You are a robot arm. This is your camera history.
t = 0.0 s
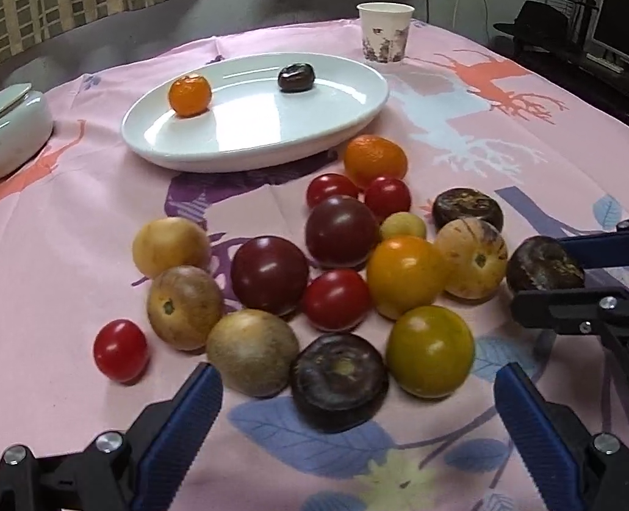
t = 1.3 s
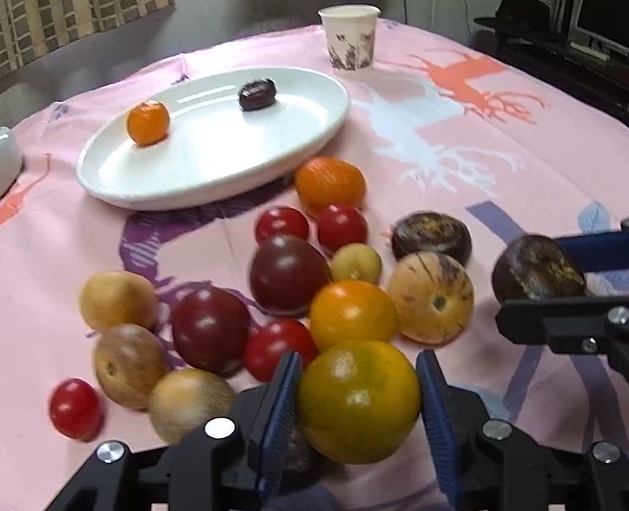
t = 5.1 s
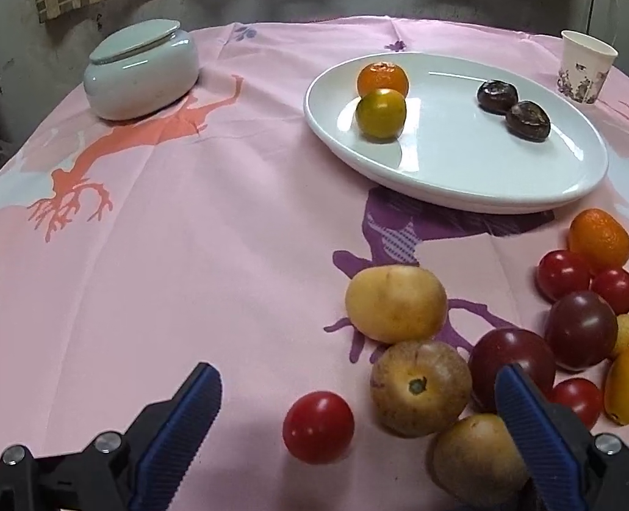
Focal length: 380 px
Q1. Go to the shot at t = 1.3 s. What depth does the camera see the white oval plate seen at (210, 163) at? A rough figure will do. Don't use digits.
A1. Thirty centimetres

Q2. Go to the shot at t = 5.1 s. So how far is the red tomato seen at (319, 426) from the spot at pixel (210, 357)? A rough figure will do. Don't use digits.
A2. Seven centimetres

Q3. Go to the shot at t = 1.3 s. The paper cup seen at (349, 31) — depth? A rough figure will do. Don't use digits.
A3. Thirty-eight centimetres

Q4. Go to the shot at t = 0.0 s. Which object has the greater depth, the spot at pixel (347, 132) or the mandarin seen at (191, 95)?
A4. The mandarin seen at (191, 95)

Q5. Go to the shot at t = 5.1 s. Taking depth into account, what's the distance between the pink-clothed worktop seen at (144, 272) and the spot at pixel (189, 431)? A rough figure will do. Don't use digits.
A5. Fourteen centimetres

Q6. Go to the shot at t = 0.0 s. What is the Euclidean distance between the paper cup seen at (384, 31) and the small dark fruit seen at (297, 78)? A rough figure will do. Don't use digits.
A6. Fourteen centimetres

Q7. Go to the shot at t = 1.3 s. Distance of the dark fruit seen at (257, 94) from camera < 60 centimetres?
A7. Yes

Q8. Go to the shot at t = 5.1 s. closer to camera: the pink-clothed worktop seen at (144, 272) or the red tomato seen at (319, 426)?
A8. The red tomato

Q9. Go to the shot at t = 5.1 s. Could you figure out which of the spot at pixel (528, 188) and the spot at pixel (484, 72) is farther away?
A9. The spot at pixel (484, 72)

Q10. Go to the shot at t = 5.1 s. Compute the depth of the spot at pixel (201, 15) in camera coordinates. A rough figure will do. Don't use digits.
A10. Eighty-four centimetres

